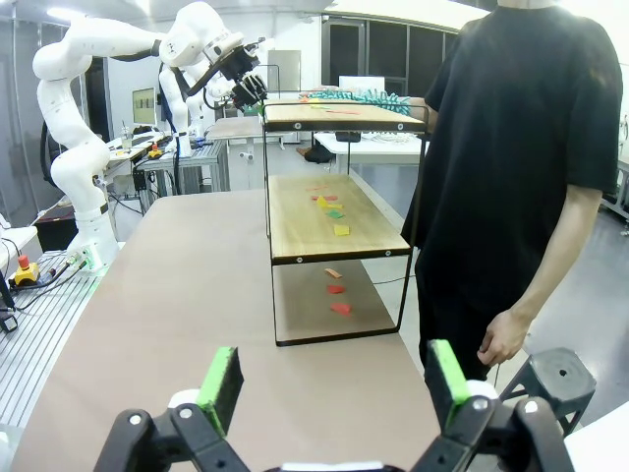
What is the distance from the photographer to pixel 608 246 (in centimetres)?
253.4

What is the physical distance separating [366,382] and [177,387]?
26.8cm

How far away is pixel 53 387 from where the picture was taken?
0.452 m

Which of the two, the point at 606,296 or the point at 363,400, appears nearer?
the point at 363,400

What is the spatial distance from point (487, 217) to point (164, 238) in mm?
819

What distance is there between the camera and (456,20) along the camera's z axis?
19.712 ft

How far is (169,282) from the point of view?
29.13 inches

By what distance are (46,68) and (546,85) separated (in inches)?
46.32

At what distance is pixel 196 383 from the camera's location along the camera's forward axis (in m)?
0.478

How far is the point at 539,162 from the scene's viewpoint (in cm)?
46.4

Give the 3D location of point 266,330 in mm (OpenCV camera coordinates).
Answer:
(-68, 138, 581)

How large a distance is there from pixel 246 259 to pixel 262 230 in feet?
0.515

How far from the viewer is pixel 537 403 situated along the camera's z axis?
86mm

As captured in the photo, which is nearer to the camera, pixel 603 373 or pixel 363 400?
pixel 363 400

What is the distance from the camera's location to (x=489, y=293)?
59.8 centimetres

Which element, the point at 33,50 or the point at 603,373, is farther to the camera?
the point at 33,50

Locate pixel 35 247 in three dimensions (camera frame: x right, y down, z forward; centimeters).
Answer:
(-108.7, 0.0, 114.5)

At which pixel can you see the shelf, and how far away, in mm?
(333, 212), 617 mm
